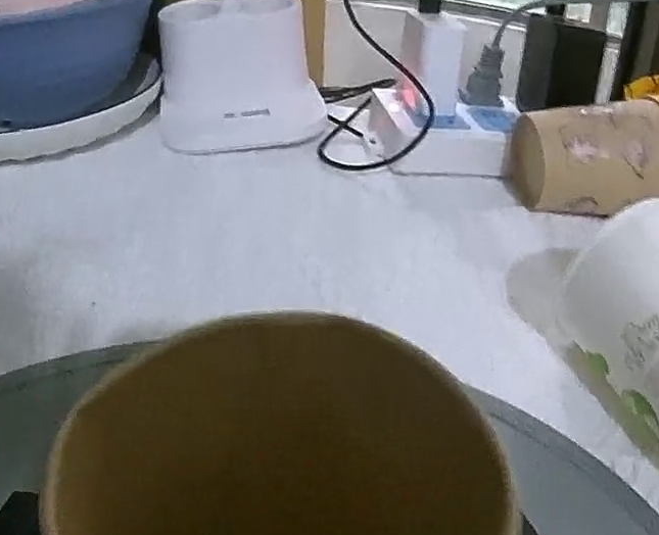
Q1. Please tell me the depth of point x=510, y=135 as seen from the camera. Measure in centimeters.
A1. Around 35.9 cm.

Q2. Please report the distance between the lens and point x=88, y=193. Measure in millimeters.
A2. About 318 mm.

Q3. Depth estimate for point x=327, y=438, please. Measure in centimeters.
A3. 12.8 cm or so.

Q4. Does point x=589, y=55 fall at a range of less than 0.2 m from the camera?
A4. No.

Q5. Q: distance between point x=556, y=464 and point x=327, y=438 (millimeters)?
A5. Around 109 mm.

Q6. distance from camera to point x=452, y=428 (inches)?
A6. That's 4.1 in.

